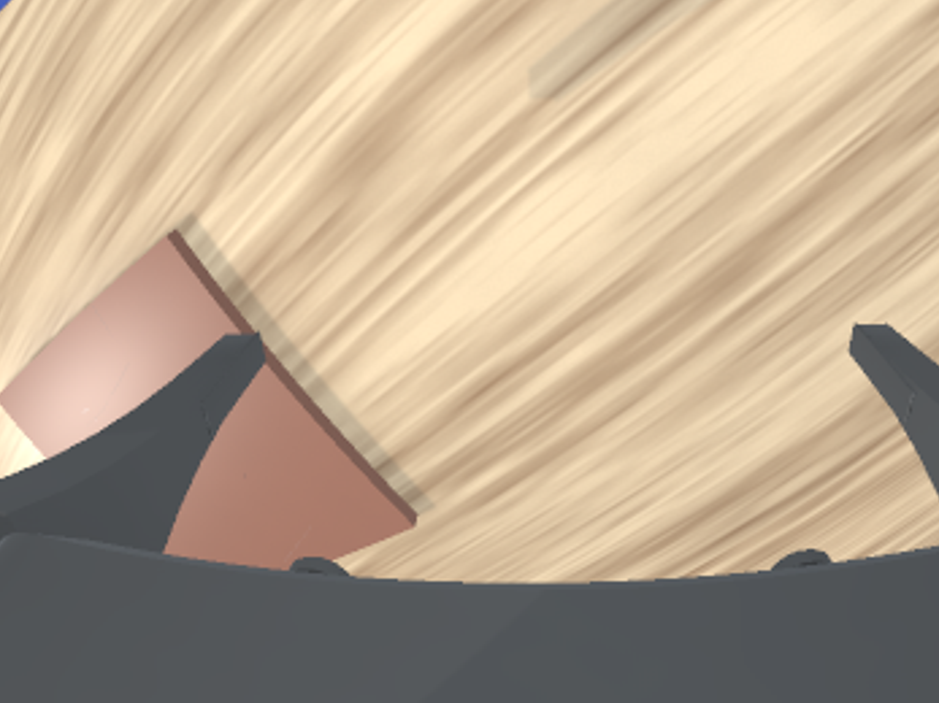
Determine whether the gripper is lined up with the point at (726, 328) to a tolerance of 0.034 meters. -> No.
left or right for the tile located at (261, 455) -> Left, judging by the image.
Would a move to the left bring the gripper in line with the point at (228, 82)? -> Yes.
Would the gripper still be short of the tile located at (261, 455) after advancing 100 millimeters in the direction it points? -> No.
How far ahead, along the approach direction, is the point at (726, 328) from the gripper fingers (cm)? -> It's 4.7 centimeters.
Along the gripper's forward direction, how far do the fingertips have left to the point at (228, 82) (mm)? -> Around 44 millimeters forward.
